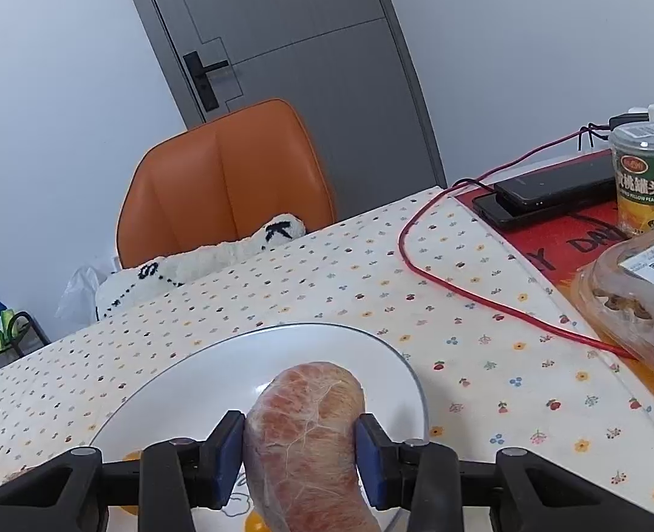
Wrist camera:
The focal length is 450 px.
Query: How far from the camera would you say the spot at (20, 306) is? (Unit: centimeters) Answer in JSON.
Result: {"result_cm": 168.4}
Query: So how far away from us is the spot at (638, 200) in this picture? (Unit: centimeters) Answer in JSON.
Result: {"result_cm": 29.6}
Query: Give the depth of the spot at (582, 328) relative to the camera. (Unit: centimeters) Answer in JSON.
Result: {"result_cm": 24.8}
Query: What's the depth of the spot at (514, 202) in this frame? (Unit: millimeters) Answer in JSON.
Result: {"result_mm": 397}
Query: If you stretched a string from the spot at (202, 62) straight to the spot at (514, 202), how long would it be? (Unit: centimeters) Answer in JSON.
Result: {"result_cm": 144.0}
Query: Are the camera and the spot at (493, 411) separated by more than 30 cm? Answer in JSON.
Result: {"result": false}
